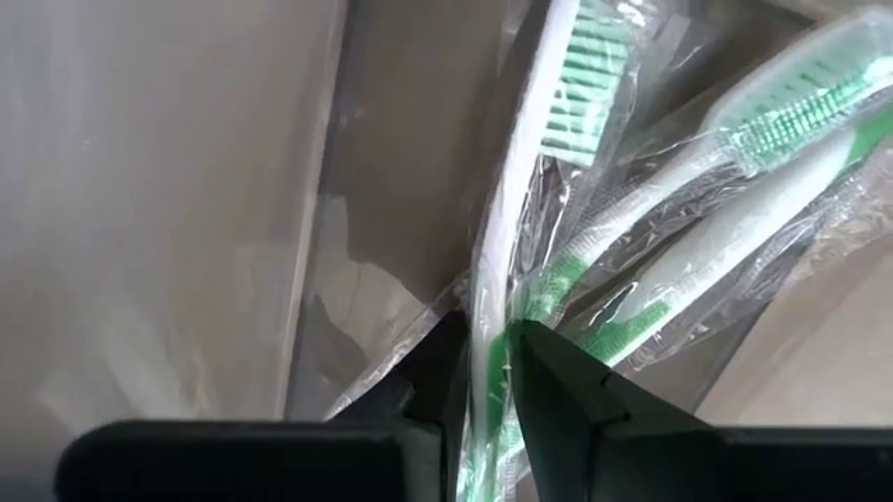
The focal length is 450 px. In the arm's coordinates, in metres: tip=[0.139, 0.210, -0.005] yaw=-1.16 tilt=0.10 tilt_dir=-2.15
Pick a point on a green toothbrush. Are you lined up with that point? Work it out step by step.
Green toothbrush: pixel (491, 265)
Spot straight below the gripper: (490, 328)
Offset right in the image ≈ -0.001 m
Offset up in the image ≈ 0.019 m
Image right, in the arm's axes = (cos(yaw), sin(yaw)) = (cos(-1.16), sin(-1.16)) = (0.399, -0.917)
Image up, in the arm's axes = (-sin(yaw), cos(yaw)) = (0.917, 0.399)
Move = offset right · image right + offset up · image up = -0.001 · (0.399, -0.917) + 0.019 · (0.917, 0.399) = (0.017, 0.008) m
New position = tip + move = (0.139, 0.210) + (0.017, 0.008) = (0.156, 0.218) m
Distance to move = √(0.017² + 0.008²) = 0.019 m
Lined up (within 0.02 m)? 0.019 < 0.02, so yes
